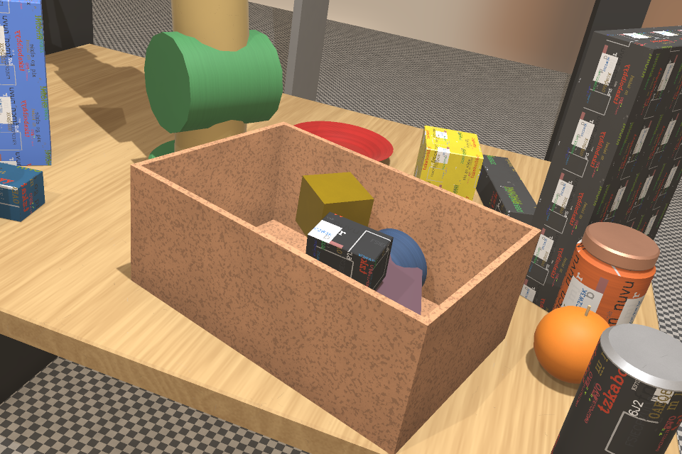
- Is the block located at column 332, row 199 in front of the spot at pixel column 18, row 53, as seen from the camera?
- Yes.
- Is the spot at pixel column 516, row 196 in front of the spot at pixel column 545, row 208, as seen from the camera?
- No.
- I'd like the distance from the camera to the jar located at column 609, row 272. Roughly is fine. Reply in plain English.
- The distance from the camera to the jar located at column 609, row 272 is 0.58 metres.
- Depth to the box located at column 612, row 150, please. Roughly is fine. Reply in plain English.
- The range from the camera to the box located at column 612, row 150 is 0.59 metres.
